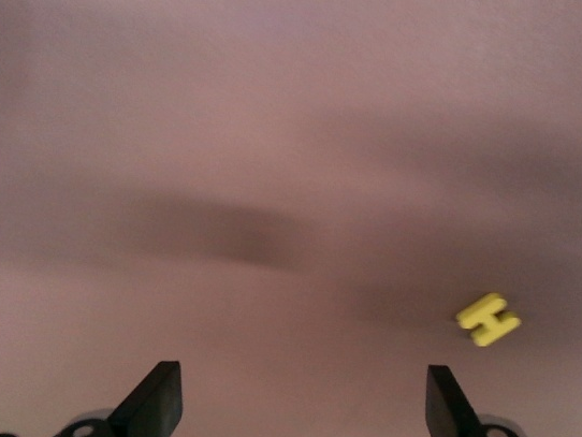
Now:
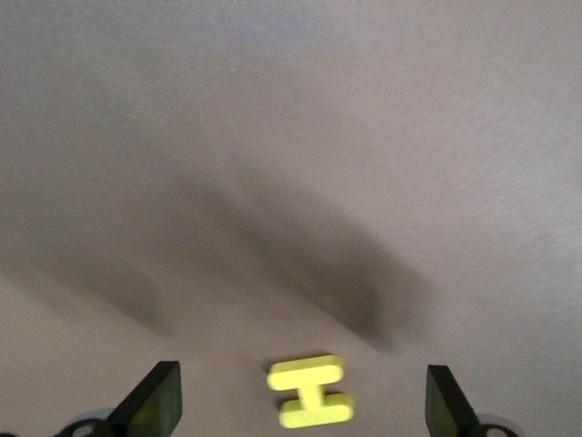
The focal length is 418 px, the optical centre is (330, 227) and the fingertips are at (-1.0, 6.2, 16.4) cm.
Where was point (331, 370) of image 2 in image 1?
[497, 302]
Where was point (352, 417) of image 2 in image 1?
[521, 324]
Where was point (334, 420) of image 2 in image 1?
[510, 329]
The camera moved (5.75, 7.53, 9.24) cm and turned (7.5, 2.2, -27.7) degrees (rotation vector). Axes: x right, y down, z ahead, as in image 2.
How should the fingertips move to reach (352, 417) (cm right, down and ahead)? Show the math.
Match in image 1: (521, 324)
Lens distortion: small
Corrected for the turn = (521, 324) rotated by (-7.5, -2.2, 27.7) degrees = (430, 458)
Parallax in x = 430 - 352 = 78 px
Pixels from centre = 430 - 330 = 100 px
Depth = (focal length * move right - pixels from centre * move ahead) / parallax = (418 * 5.75 - 100 * 9.24) / 78 = (2403.5 - 924) / 78 = 1479.5 / 78 = 19.0 cm
Right of the camera = (x - centre x) * depth / focal length = (352 - 330) * 19.0 / 418 = 1.0 cm
Down from the camera = (y - centre y) * depth / focal length = (417 - 227) * 19.0 / 418 = 8.6 cm
Offset = (right, down, depth) - fingertips = (1.0, 8.6, 19.0) - (-1.0, 6.2, 16.4) = (2.0, 2.4, 2.6) cm
If I closed now, would that point be between the fingertips? no
